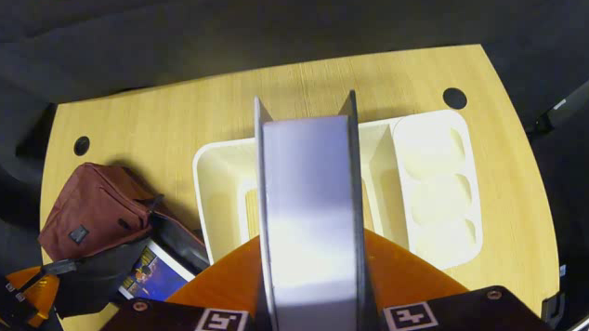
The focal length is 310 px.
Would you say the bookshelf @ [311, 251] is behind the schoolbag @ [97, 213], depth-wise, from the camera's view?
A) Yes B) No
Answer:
B) No
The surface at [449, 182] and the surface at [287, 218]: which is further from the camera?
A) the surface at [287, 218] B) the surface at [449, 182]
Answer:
B) the surface at [449, 182]
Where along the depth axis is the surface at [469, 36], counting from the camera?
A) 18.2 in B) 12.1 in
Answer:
A) 18.2 in
